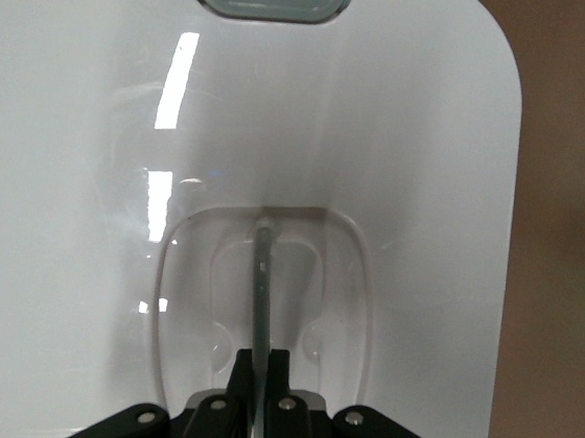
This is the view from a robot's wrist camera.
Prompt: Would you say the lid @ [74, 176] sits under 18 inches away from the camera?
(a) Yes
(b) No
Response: a

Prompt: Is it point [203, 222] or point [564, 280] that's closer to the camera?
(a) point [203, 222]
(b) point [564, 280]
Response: a

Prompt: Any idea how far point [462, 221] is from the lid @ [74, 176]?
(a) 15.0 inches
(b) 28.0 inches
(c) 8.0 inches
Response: c

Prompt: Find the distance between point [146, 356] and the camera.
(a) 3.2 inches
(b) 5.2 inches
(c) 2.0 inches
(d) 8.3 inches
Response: d

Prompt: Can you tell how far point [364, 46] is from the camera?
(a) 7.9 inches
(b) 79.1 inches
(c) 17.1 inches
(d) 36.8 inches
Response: a

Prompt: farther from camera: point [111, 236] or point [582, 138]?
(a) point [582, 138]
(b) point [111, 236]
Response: a

